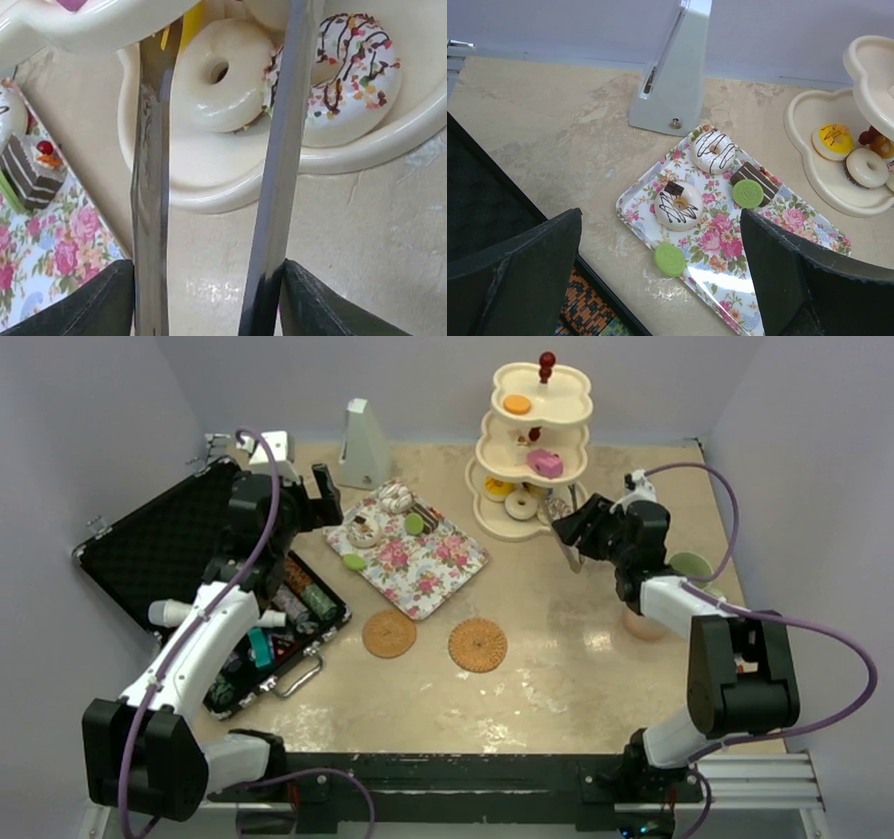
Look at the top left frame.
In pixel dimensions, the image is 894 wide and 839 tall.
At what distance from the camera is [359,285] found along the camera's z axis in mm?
228

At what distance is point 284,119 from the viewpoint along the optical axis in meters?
0.139

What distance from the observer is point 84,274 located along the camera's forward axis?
0.342m

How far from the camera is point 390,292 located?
0.218 meters

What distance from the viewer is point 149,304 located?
0.446 ft

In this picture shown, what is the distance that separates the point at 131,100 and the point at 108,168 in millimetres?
58

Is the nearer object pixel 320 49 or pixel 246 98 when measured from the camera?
pixel 320 49

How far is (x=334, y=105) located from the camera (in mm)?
218

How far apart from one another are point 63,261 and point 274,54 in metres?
0.233

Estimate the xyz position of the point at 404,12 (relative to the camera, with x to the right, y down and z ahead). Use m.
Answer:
(0.091, -0.078, 0.240)

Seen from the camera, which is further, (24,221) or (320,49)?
(24,221)

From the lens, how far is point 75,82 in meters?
0.412

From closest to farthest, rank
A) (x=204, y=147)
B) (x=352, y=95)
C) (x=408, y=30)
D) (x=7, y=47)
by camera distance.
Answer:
(x=7, y=47)
(x=352, y=95)
(x=408, y=30)
(x=204, y=147)

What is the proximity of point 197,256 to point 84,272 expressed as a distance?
0.108 meters

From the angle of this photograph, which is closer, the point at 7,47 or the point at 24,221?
the point at 7,47

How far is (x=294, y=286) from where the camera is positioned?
11.9 centimetres

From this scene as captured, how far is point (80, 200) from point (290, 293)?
10.80 inches

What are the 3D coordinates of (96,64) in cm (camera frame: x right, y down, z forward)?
(-11.0, -8.9, 40.1)

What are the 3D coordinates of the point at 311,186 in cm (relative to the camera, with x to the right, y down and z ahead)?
(4.9, 1.1, 25.7)

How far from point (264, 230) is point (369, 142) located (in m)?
0.116

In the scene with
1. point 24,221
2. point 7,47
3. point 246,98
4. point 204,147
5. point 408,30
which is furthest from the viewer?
point 24,221

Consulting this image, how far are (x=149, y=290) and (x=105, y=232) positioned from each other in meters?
0.214

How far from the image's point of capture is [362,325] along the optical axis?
89mm
